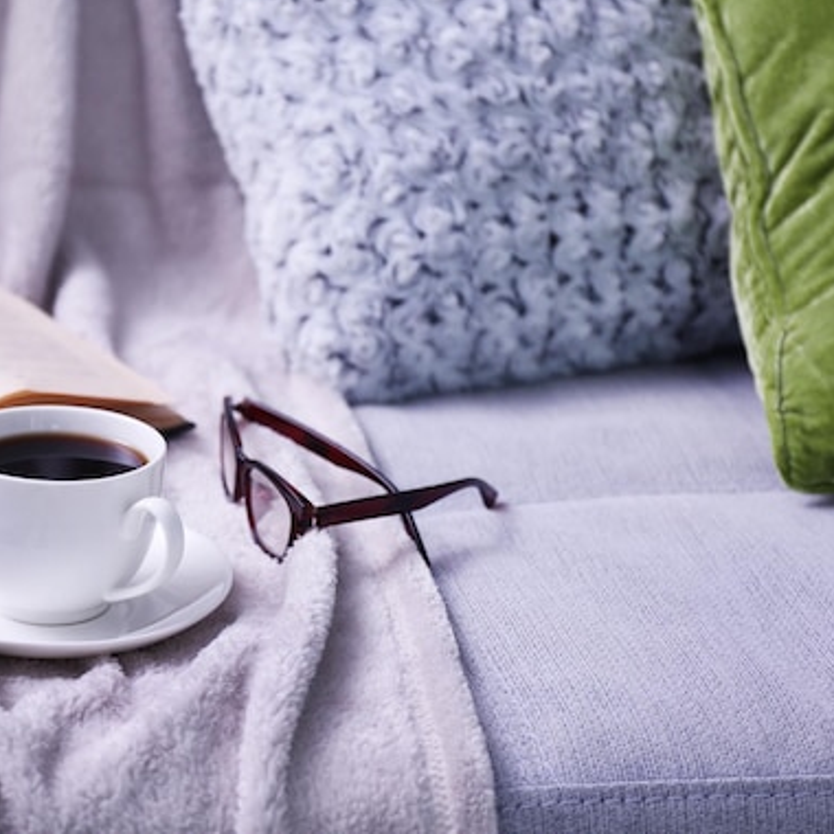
From where the picture was taken, the black coffee in cup at pixel (55, 457) is about 0.886 m away.
From where the picture was taken, the eyeglass lens at pixel (268, 512) is about 0.985 m away.
From where the picture was taken, the white coffee cup at pixel (60, 514) is about 0.838 m away.
